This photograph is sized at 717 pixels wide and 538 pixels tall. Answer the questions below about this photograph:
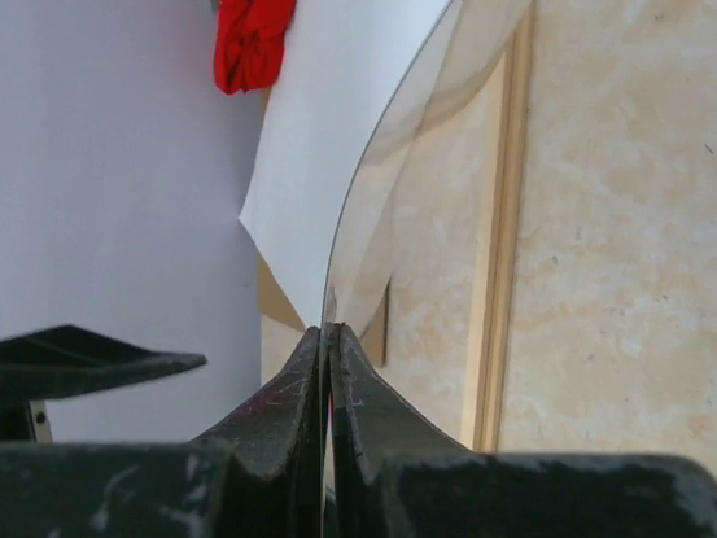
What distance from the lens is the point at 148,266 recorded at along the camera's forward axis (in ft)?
2.491

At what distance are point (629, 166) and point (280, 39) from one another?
491 mm

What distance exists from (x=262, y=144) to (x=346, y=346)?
678 millimetres

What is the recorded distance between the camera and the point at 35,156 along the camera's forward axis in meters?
0.669

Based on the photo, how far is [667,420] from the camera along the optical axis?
1.077 feet

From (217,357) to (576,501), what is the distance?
0.837 m

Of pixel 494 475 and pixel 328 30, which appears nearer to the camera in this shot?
pixel 494 475

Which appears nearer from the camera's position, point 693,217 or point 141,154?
point 693,217

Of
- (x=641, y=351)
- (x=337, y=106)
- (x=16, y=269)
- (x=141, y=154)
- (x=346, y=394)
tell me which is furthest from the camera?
(x=141, y=154)

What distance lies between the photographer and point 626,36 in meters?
0.338

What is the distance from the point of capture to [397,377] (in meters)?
0.539

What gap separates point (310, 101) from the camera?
0.652 metres

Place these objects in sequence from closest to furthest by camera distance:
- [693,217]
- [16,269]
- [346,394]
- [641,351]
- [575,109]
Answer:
[346,394] → [693,217] → [641,351] → [575,109] → [16,269]

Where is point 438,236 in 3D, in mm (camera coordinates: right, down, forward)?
(69, -28, 486)

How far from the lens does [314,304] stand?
0.658 meters

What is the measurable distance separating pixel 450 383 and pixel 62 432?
1.753ft

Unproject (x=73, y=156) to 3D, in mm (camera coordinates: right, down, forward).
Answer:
(-361, -143, 693)

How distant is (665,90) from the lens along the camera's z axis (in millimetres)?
321

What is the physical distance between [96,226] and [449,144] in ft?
1.599

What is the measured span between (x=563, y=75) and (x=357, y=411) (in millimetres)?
353

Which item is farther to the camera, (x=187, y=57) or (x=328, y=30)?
(x=187, y=57)

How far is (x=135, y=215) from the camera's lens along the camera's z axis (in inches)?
29.28

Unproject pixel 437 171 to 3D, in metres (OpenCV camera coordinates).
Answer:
(0.067, -0.084, 0.483)
